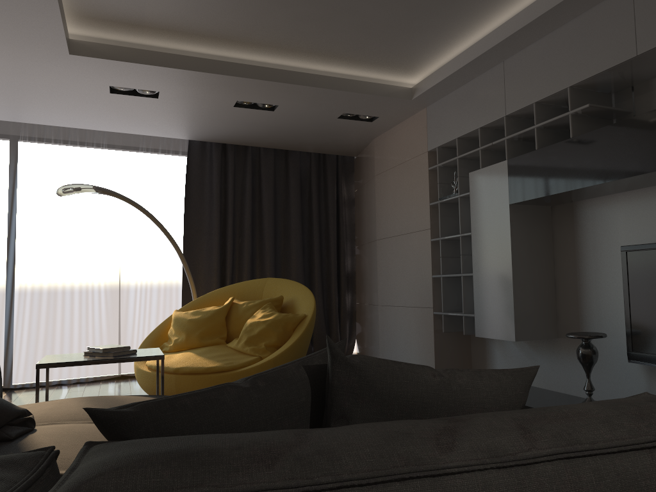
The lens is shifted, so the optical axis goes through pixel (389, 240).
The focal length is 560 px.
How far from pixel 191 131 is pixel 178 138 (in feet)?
2.77

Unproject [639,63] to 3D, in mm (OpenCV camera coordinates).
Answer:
(1381, -979, 3124)

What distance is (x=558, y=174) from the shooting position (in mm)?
3539

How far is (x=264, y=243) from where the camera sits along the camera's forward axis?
6.44 meters

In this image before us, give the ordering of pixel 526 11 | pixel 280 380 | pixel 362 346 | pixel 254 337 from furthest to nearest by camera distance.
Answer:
pixel 362 346
pixel 254 337
pixel 526 11
pixel 280 380

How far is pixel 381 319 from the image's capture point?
19.4 feet

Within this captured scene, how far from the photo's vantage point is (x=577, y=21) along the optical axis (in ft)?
11.2

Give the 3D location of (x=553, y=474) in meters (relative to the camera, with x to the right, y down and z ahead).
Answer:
(0.23, 0.33, 0.79)

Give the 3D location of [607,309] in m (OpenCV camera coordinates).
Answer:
(1.41, 0.45, 3.66)

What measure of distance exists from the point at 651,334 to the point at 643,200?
2.64 feet

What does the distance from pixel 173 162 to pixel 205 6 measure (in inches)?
124

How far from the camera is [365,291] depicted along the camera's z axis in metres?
6.54

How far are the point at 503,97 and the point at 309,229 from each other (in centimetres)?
342

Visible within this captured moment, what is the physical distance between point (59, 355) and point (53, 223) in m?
3.10

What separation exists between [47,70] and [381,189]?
311 cm

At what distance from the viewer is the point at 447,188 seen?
16.1 feet

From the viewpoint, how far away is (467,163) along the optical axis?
183 inches

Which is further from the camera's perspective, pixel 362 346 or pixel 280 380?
pixel 362 346

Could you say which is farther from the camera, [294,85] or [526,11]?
[294,85]

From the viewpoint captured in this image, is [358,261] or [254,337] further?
[358,261]

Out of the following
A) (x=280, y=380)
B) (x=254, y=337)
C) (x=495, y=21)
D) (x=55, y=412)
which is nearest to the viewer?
(x=280, y=380)

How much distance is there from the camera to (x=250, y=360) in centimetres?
403

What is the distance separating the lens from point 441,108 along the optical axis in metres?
4.84
